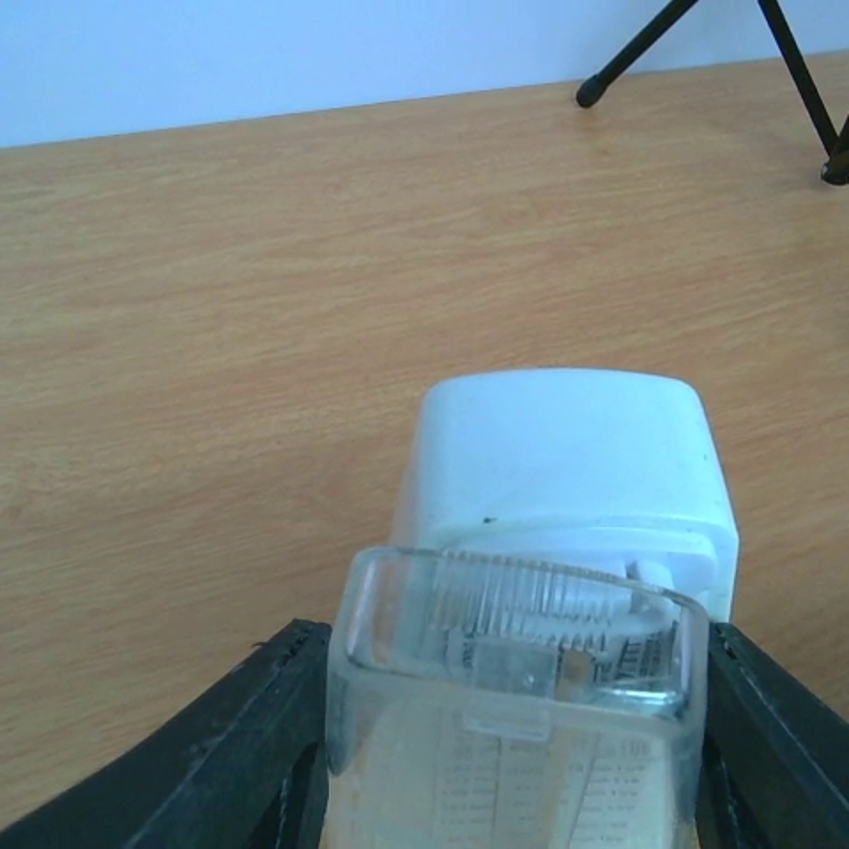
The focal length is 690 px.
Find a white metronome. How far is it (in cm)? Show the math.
Location: (566, 464)
Edges: (416, 431), (732, 509)
Size in the image = sqrt((732 - 416)**2 + (509 - 431)**2) = 325 px
True size ~ 4.3 cm
Distance from the camera = focal length * true size / size in the image = 690 * 4.3 / 325 = 9.1 cm
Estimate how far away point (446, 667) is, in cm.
7.9
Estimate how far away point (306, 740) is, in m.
0.074
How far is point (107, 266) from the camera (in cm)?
40.5
